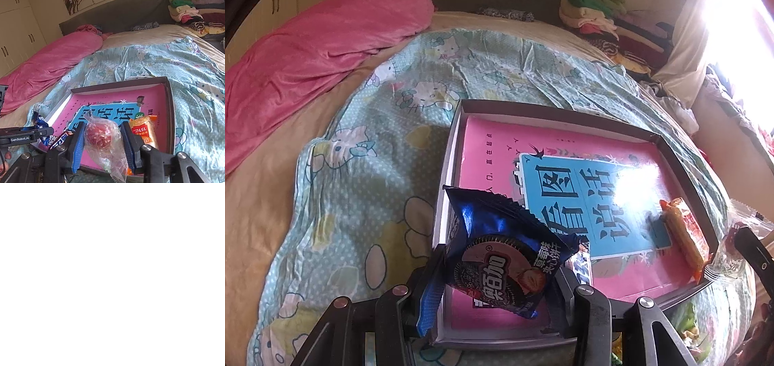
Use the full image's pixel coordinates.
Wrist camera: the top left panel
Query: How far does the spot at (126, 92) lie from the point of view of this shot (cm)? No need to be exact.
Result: around 32 centimeters
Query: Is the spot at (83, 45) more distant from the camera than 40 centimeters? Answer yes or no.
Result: yes
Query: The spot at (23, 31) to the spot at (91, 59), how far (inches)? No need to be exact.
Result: around 99 inches
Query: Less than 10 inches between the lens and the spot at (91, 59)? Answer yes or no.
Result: no
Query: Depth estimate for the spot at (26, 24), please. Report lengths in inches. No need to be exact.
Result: around 77 inches
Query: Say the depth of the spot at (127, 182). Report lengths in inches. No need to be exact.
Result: around 5 inches
